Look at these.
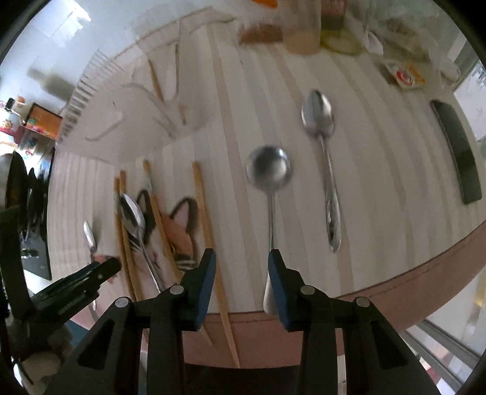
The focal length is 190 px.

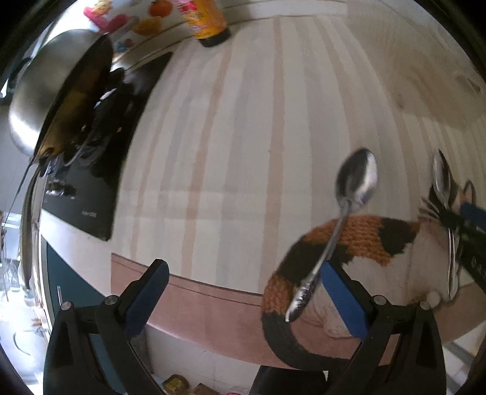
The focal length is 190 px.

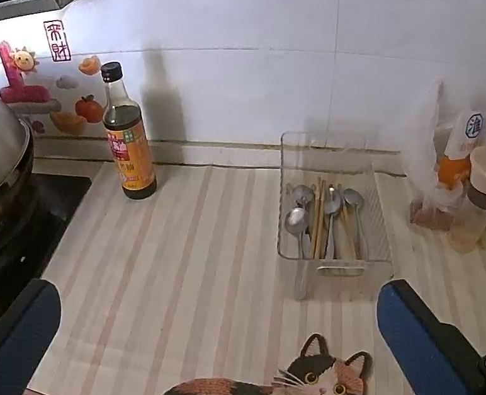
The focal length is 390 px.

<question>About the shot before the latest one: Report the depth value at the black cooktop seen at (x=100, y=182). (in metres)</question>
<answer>Its depth is about 0.253 meters.</answer>
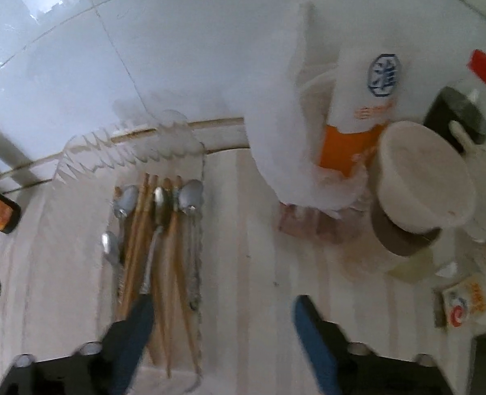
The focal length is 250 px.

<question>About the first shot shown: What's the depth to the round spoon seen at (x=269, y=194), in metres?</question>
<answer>Roughly 0.174 meters.</answer>
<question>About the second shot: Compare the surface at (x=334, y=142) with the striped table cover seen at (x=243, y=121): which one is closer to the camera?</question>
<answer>The surface at (x=334, y=142), it seems.</answer>
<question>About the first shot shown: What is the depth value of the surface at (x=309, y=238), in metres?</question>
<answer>That's 0.161 meters.</answer>
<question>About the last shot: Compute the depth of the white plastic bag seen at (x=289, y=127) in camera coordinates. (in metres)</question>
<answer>About 0.187 meters.</answer>
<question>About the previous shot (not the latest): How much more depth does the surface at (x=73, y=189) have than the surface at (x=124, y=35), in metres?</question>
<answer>Close to 0.114 meters.</answer>
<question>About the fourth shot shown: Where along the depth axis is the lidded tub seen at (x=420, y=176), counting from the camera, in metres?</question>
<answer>It's about 0.113 meters away.</answer>
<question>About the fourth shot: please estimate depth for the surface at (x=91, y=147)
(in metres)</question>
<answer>Somewhere near 0.310 meters.</answer>
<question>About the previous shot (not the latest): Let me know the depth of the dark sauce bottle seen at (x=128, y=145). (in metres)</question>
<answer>Around 0.575 meters.</answer>
